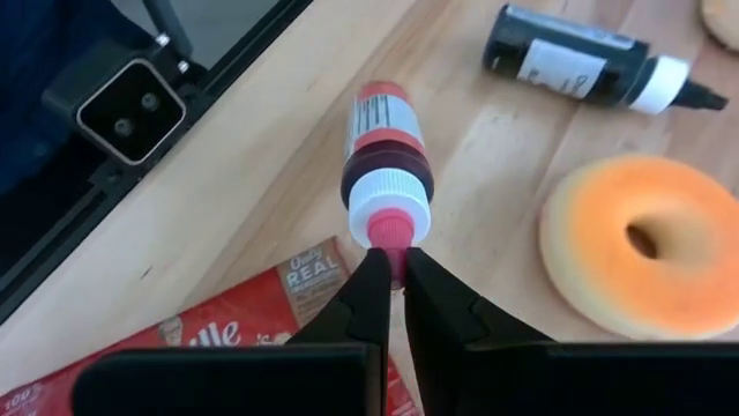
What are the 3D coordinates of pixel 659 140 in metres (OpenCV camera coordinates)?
(0.155, -0.035, 0.197)

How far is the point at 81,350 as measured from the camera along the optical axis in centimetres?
17.1

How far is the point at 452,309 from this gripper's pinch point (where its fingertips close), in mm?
40

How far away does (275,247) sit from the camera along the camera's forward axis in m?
0.186

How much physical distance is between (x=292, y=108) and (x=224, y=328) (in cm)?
12.8

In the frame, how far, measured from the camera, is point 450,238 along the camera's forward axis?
0.600 ft

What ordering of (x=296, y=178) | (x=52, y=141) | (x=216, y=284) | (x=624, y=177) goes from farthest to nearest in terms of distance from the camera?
(x=52, y=141) → (x=296, y=178) → (x=216, y=284) → (x=624, y=177)

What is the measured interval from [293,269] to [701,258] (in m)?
0.163

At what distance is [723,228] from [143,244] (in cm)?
26.1

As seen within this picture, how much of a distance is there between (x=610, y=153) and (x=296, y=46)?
0.639ft

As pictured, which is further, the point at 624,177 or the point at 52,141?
the point at 52,141

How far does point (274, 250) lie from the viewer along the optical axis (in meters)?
0.186

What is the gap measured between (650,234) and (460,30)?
0.159 m

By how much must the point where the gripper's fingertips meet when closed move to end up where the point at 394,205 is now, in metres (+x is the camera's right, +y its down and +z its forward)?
(-0.003, -0.019, 0.002)

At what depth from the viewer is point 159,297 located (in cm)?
17.9

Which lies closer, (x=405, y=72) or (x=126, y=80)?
(x=126, y=80)

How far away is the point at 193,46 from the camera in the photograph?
253 millimetres

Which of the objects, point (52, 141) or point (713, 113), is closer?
point (713, 113)

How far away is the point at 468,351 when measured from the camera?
55mm

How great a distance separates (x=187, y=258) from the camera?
7.36 inches

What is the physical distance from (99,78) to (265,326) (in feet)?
0.436

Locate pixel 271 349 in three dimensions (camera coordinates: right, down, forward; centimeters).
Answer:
(-1.0, 1.4, 3.8)

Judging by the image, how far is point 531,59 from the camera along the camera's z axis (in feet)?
0.640

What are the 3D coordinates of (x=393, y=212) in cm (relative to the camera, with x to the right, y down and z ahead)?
(0.7, 0.2, 11.1)

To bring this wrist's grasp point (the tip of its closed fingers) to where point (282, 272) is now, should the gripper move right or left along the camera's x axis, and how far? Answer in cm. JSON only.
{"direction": "left", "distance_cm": 4.8}

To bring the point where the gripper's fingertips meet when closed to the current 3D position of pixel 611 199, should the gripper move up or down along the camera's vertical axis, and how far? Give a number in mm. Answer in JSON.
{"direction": "up", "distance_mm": 21}

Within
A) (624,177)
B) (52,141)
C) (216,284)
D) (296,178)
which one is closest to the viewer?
(624,177)
